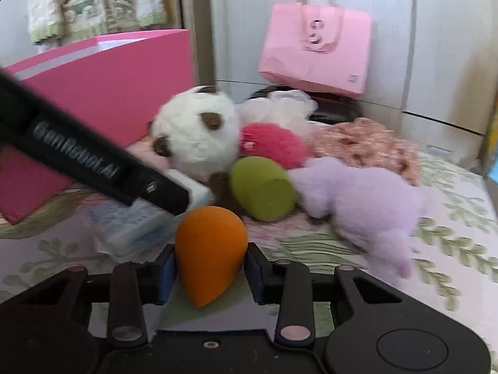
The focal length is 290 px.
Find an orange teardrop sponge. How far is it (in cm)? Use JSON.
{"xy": [210, 235], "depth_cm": 12.5}
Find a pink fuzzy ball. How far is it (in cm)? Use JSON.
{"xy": [272, 142], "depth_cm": 22.0}
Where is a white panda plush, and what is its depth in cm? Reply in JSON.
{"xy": [196, 128], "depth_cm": 20.9}
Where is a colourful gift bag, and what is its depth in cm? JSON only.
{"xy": [317, 48], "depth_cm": 70.5}
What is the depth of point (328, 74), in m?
0.70
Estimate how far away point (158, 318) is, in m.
0.14
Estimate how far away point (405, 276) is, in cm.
11.8
